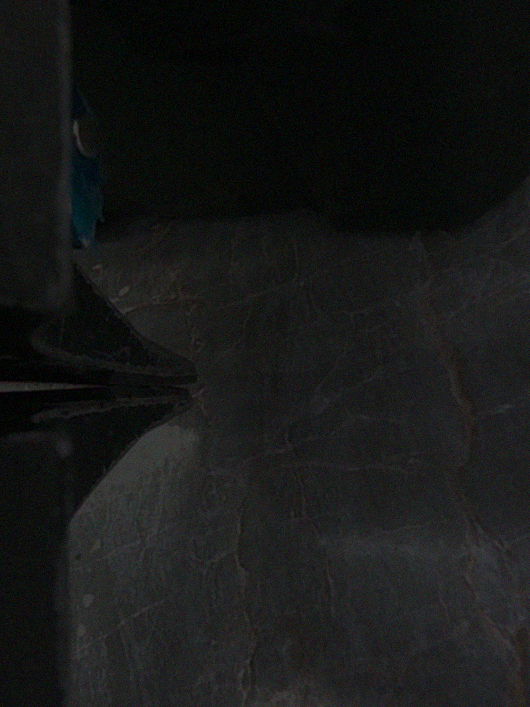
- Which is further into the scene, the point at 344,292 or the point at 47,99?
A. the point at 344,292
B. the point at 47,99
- A.
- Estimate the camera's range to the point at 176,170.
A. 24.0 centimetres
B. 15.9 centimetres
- B.
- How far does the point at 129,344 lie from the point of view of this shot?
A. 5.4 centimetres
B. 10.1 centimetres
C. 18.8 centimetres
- B.
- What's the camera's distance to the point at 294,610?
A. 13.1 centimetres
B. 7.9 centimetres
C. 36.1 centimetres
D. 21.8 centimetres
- A.
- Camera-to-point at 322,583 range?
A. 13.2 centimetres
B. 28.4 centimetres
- A.
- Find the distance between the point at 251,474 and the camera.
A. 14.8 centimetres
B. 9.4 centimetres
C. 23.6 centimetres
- A.
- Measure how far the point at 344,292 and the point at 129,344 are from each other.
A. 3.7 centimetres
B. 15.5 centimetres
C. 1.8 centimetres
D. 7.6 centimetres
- D.
